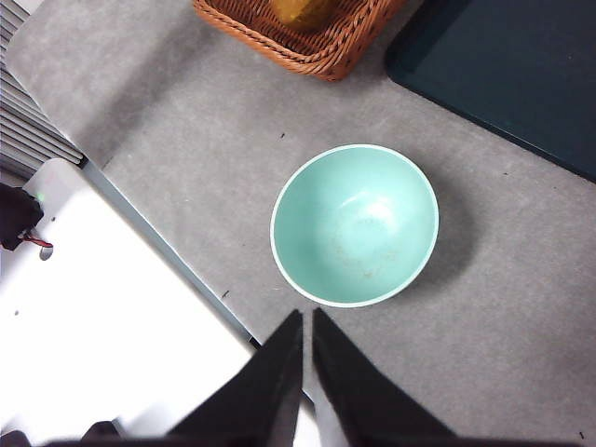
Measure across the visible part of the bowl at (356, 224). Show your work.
Actual span ≈ 11.7 cm
Opposite edges: (271, 226), (438, 226)
Span in the image = 438 − 271 = 167 px
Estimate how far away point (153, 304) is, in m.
0.39
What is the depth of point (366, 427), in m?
0.07
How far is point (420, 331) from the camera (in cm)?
30.7
